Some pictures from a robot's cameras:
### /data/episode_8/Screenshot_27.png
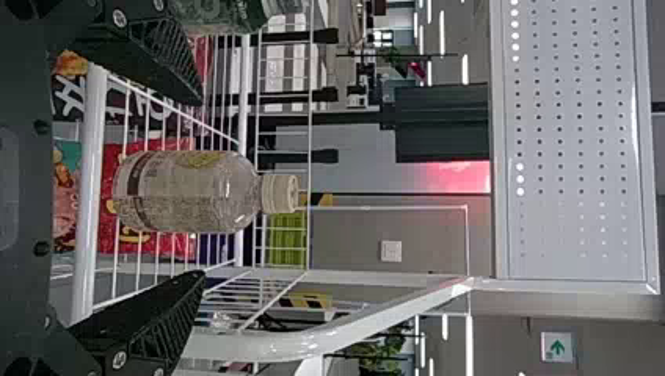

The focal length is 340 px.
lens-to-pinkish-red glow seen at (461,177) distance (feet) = 6.7
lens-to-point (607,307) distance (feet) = 6.1
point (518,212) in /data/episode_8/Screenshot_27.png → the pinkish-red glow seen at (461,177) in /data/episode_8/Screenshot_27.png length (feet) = 5.6
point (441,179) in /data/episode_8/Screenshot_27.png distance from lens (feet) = 6.8
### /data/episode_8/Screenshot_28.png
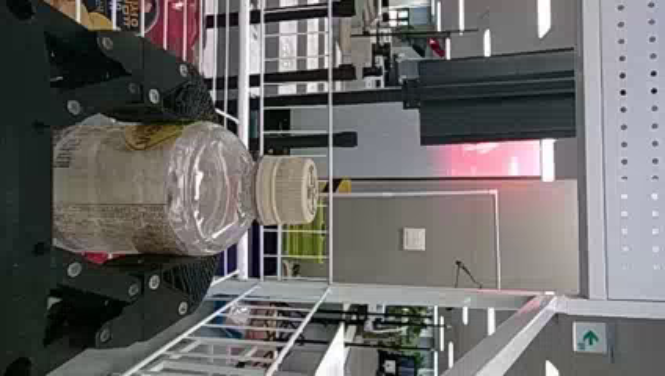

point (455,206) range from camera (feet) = 6.2
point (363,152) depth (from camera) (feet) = 6.7
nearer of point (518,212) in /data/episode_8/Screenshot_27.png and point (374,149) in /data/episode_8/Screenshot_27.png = point (518,212) in /data/episode_8/Screenshot_27.png
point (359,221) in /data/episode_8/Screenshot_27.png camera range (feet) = 6.9
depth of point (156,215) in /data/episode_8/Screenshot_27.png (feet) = 0.8
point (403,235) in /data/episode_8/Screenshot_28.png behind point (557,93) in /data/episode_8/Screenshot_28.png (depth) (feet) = 2.4
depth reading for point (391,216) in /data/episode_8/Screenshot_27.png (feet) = 6.8
